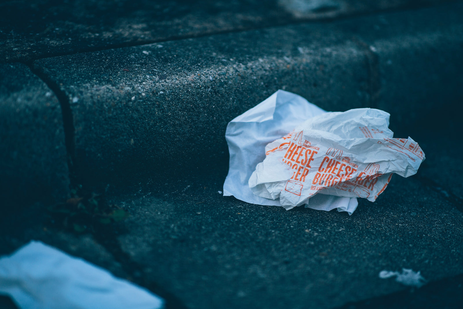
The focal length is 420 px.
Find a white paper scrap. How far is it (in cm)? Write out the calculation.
Pixel: (334, 158)
Endpoints: (250, 178), (415, 142)
Size in pixels = √((415 − 250)² + (178 − 142)²) = 169 px
Physical size ≈ 17.2 cm
Distance = focal length × physical size / size in pixels = 420 × 17.2 / 169 = 42.7 cm
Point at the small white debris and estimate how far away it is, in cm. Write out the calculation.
Pixel: (405, 277)
Endpoints: (379, 273), (426, 281)
Size in pixels = √((426 − 379)² + (281 − 273)²) = 48 px
Physical size ≈ 4.1 cm
Distance = focal length × physical size / size in pixels = 420 × 4.1 / 48 = 35.9 cm
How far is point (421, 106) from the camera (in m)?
0.593
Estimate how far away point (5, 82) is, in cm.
38.8
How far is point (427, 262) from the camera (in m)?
0.378
